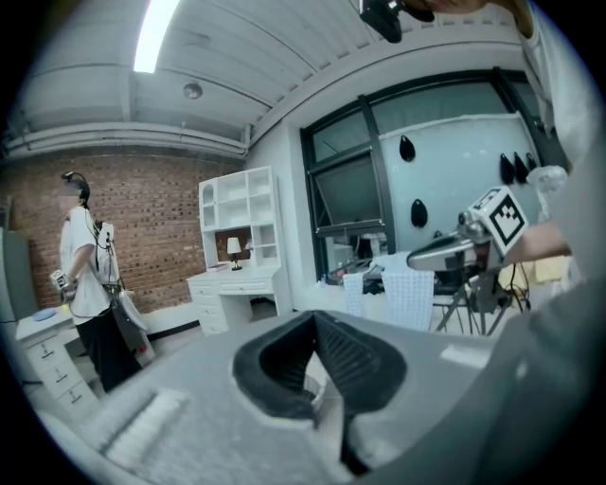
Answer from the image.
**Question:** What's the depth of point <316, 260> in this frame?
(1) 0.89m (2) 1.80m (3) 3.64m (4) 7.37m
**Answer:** (2) 1.80m

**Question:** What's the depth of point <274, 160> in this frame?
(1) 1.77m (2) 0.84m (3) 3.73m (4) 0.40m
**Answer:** (1) 1.77m

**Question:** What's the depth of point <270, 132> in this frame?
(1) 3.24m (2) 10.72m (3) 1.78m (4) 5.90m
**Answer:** (3) 1.78m

